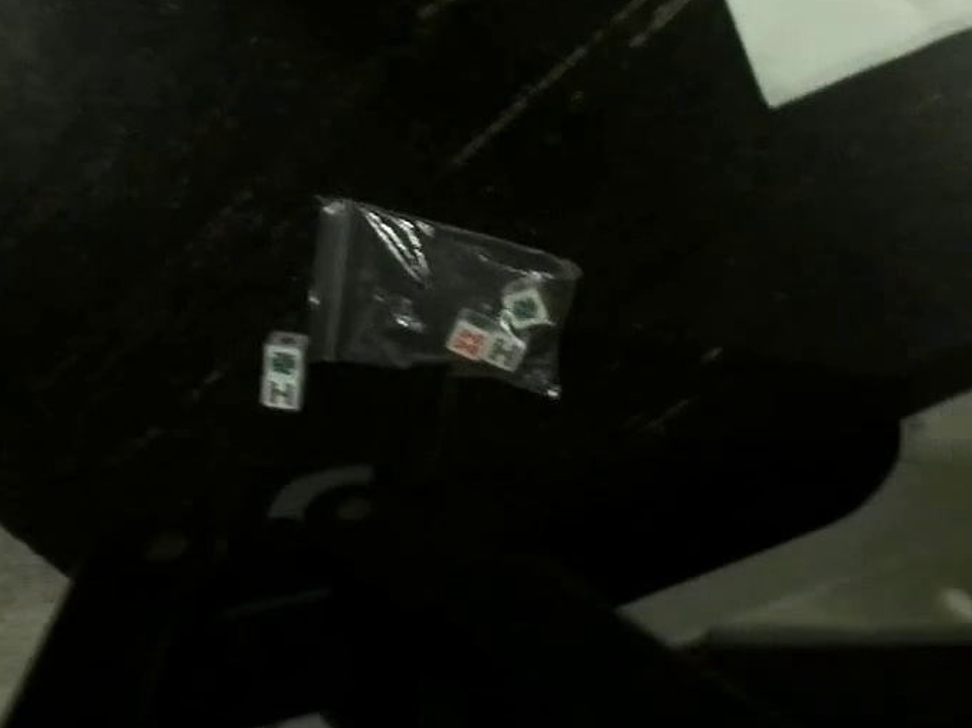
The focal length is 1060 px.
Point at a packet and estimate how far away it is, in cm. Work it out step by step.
Position in the image: (447, 301)
Edge pixels: (311, 277), (566, 316)
Size in the image = √((566 - 311)² + (316 - 277)²) = 258 px
Actual size ≈ 11.6 cm
Distance = focal length · actual size / size in the image = 1060 · 11.6 / 258 = 47.7 cm
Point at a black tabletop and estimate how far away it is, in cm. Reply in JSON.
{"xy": [121, 107], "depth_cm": 45.3}
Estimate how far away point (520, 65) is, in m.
0.436
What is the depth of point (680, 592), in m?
0.460
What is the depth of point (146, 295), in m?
0.487
